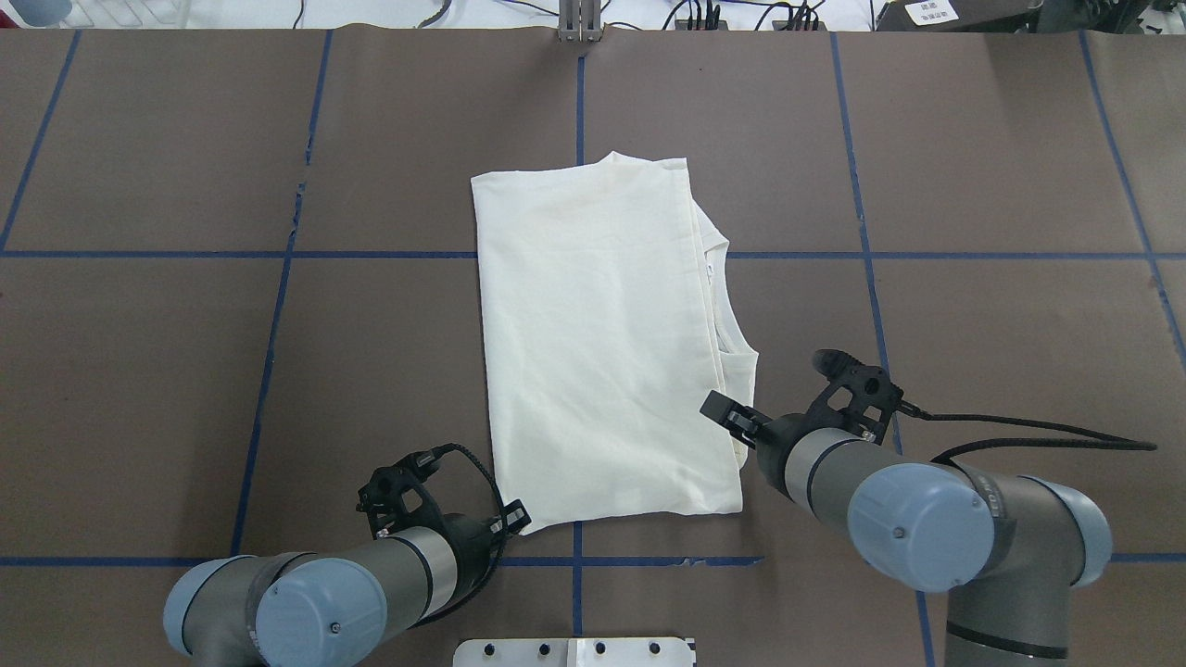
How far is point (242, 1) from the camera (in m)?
1.200
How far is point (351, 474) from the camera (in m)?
0.789
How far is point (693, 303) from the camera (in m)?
0.863
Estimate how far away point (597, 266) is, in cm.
88.3
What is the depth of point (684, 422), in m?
0.811
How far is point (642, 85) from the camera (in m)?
1.005
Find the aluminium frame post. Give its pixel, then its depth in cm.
(579, 20), 99.1 cm
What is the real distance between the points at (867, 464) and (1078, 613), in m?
0.512
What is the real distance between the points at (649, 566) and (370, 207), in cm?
61.8
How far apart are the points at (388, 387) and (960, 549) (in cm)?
65.2
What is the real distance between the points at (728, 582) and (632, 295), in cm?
37.6
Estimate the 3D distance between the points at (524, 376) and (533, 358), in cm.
2.6
